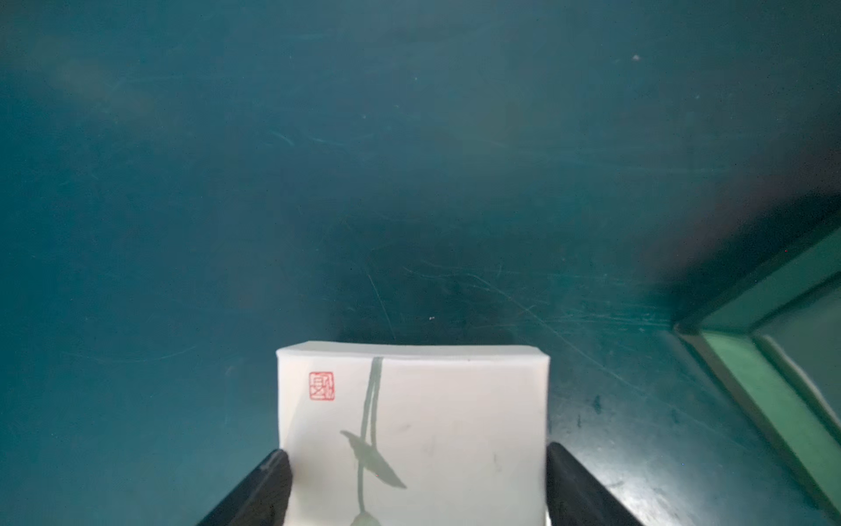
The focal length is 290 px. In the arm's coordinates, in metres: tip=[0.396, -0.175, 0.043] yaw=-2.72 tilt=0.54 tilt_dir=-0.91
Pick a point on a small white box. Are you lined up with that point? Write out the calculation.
Small white box: pixel (455, 410)
Spot straight below the gripper: (417, 444)
Offset right in the image ≈ 0.013 m
Offset up in the image ≈ 0.014 m
Image right, in the arm's axes = (cos(yaw), sin(yaw)) = (cos(-2.72), sin(-2.72)) = (-0.912, -0.409)
Image up, in the arm's axes = (-sin(yaw), cos(yaw)) = (0.409, -0.912)
Move = offset right × image right + offset up × image up = 0.013 × (-0.912, -0.409) + 0.014 × (0.409, -0.912) = (-0.006, -0.018) m
New position = tip + move = (0.396, -0.175) + (-0.006, -0.018) = (0.390, -0.193) m
Length of the move = √((-0.006)² + (-0.018)²) = 0.019 m
Lined up (within 0.02 m)? 0.019 < 0.02, so yes
